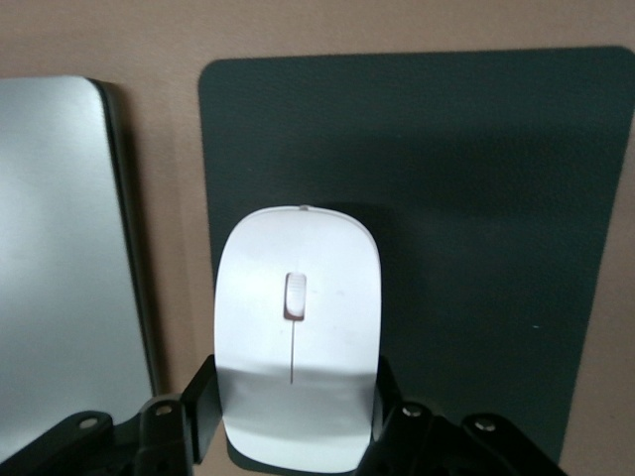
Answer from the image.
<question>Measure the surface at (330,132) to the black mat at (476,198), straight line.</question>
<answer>6.3 centimetres</answer>
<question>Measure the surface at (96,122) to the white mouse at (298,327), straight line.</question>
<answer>12.0 centimetres</answer>
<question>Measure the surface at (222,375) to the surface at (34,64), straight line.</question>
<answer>15.7 centimetres</answer>
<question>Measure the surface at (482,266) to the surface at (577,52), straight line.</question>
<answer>8.3 centimetres</answer>
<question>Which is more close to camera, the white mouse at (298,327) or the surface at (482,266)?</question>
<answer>the white mouse at (298,327)</answer>
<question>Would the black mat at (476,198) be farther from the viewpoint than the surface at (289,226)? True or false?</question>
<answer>true</answer>
